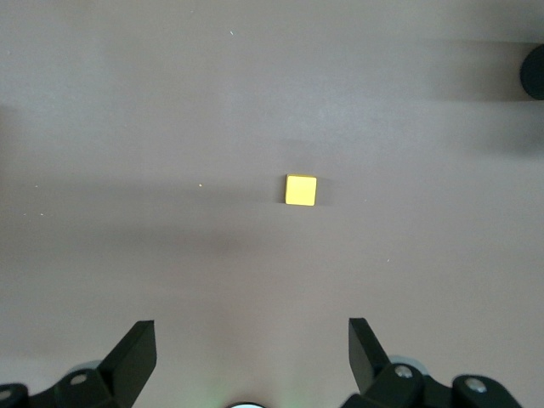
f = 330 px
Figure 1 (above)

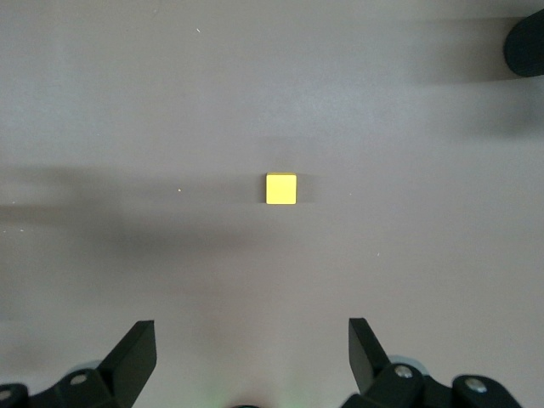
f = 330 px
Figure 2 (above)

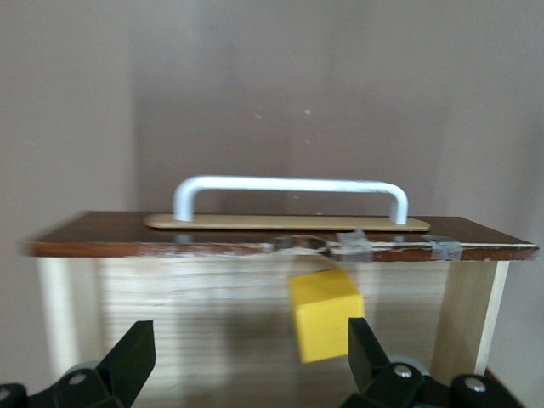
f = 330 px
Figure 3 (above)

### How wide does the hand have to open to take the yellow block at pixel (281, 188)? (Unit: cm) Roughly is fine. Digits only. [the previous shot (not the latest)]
5

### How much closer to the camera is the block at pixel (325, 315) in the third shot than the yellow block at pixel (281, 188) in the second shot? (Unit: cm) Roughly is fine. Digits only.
32

